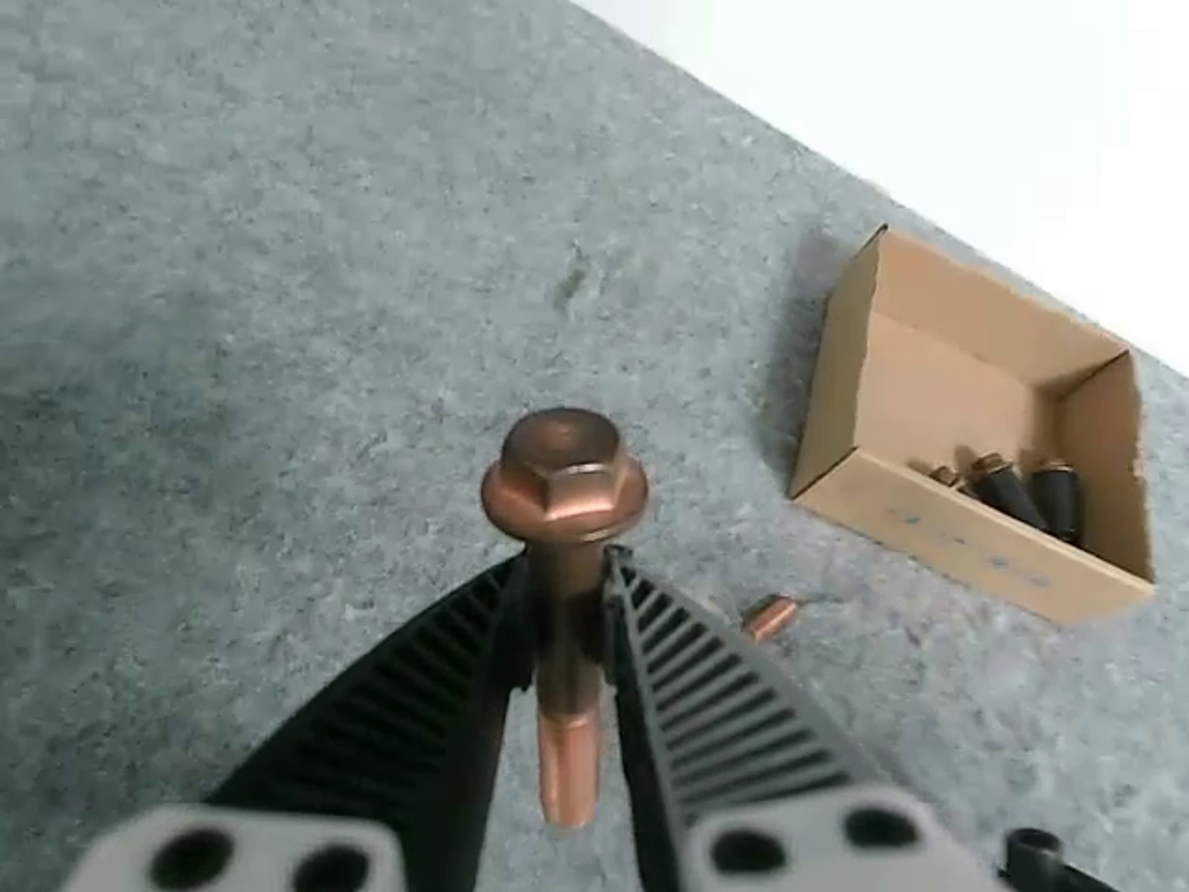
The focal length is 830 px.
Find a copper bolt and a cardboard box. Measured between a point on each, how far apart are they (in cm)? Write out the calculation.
Copper bolt: pixel (563, 487), depth ~ 10.7 cm
Cardboard box: pixel (948, 367), depth ~ 44.0 cm
Gap in the image plane ~ 19.5 cm
Depth gap = 44.0 - 10.7 = 33.3 cm
Straight-line distance = sqrt(gap in the image plane**2 + depth gap**2) = sqrt(19.5**2 + 33.3**2) = 38.6 cm
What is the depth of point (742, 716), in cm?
9.3
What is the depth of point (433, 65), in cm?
44.0
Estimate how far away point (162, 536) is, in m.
0.29
